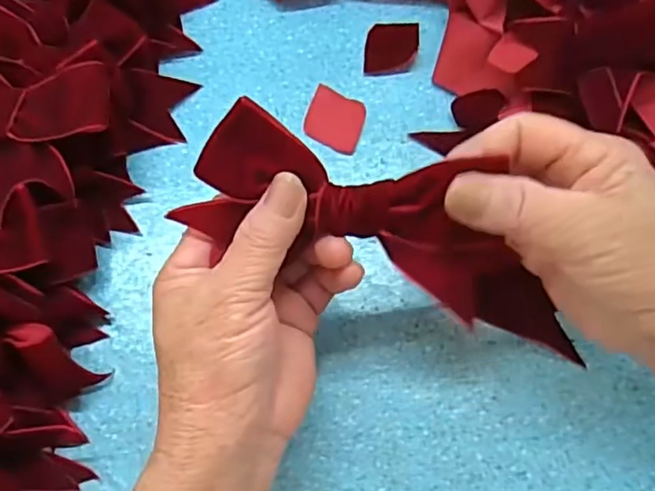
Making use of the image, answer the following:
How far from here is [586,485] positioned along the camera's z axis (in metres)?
0.284

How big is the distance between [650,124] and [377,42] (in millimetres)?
161

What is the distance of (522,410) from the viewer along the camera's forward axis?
0.971ft

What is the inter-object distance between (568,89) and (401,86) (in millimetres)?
96

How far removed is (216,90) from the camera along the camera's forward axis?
371 mm

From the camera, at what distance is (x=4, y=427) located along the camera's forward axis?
0.263 meters

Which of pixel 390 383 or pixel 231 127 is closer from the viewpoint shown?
pixel 231 127

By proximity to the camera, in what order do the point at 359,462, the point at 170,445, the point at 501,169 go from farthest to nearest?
the point at 359,462 → the point at 501,169 → the point at 170,445

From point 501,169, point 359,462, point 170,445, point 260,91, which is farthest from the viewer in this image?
point 260,91

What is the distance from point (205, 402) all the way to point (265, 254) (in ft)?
0.193

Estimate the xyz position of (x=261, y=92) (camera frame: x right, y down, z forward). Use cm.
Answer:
(-4.0, -9.3, 37.1)

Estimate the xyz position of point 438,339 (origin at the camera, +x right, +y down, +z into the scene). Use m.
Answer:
(0.057, 0.048, 0.311)

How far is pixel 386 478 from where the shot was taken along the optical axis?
0.944ft

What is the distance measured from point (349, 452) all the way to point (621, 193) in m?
0.168

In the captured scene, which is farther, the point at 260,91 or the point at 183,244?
the point at 260,91

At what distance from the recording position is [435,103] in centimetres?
36.1

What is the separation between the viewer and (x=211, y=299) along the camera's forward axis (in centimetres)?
23.1

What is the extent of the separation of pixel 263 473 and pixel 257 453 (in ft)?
0.033

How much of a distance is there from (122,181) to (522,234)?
22.0cm

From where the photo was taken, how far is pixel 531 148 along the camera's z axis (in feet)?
0.824

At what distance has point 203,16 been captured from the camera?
392 mm

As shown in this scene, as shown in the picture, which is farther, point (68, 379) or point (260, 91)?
point (260, 91)

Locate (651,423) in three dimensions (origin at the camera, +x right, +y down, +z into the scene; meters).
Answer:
(0.156, 0.086, 0.293)
